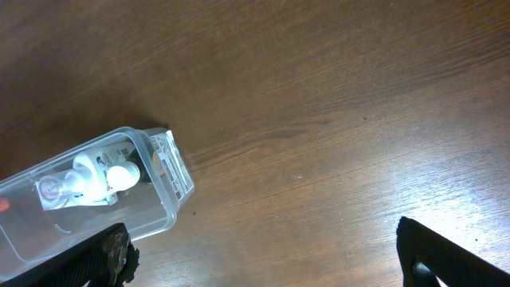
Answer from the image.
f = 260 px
Depth-wise, of the container and the white cap @ [123, 174], the nearer is the white cap.
A grasp on the white cap @ [123, 174] requires a jaw opening of about 4 centimeters.
Between the white cap @ [123, 174] and the container @ [40, 231], the distance is 34 centimeters.
